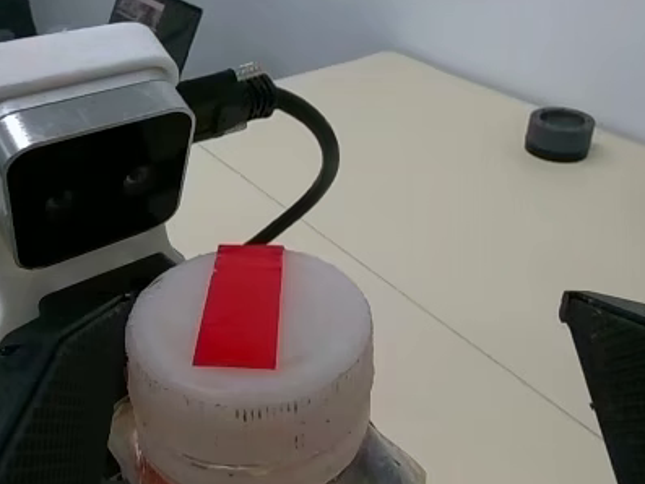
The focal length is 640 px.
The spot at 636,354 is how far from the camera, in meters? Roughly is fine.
0.09 m
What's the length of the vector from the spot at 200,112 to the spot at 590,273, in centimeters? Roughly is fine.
41 cm
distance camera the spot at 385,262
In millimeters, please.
497 mm
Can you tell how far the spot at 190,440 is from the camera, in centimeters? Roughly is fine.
9 cm
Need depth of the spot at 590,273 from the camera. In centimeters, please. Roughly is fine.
49 cm
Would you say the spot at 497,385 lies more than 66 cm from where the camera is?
No
